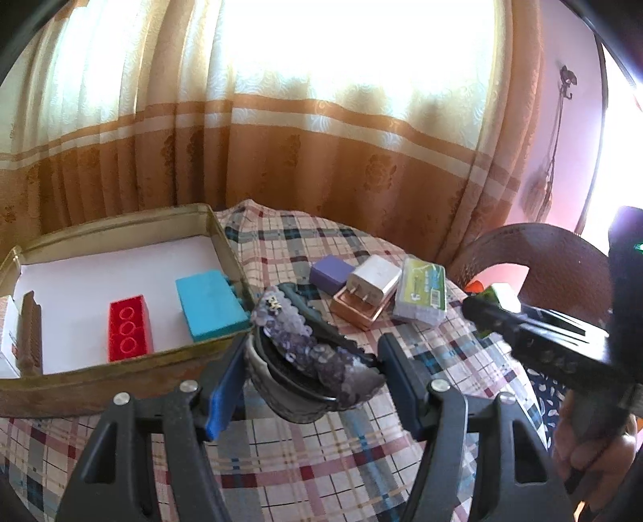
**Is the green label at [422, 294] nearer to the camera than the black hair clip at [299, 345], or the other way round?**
the black hair clip

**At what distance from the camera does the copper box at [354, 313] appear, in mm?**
212 mm

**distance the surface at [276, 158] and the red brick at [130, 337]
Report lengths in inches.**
18.5 in

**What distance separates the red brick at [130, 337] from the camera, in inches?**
4.9 in

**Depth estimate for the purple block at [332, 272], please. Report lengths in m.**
0.247 m

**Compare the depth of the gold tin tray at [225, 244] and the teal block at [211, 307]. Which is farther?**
the gold tin tray

